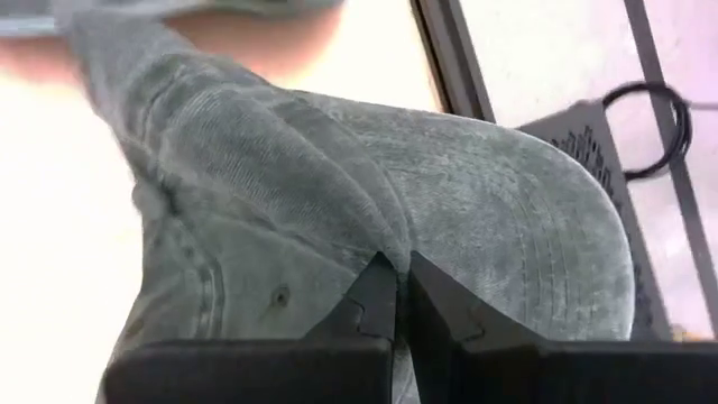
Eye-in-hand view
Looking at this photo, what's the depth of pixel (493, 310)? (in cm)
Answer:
Approximately 6.8 cm
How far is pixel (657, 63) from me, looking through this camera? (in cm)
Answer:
Approximately 124.3 cm
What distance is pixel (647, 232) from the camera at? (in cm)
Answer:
Approximately 127.5 cm
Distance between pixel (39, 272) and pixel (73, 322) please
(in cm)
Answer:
Approximately 3.1 cm
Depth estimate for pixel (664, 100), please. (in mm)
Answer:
Approximately 1158 mm
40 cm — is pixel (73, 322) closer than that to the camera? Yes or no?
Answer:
Yes
